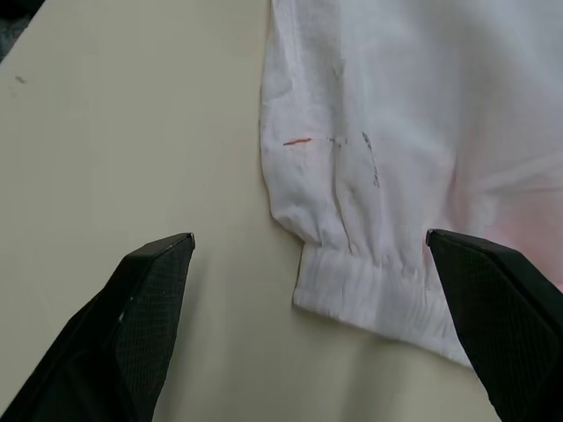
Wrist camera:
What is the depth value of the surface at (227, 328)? 11.9 cm
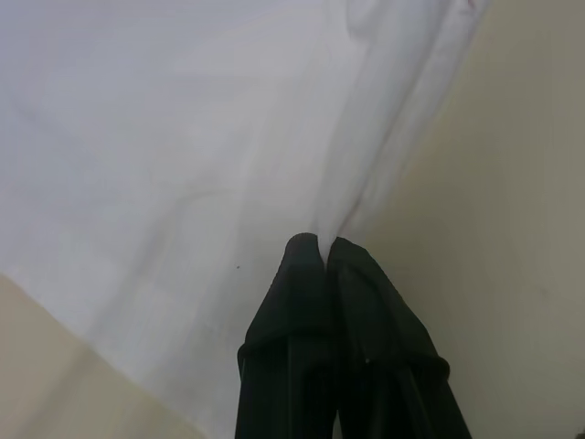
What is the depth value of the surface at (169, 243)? 12.6 cm
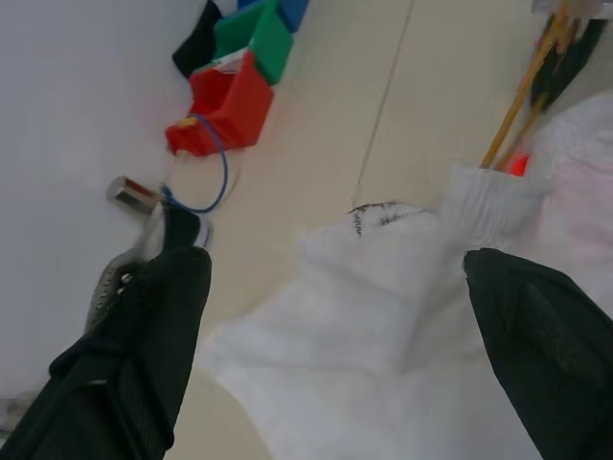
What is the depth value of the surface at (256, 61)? 58.3 cm
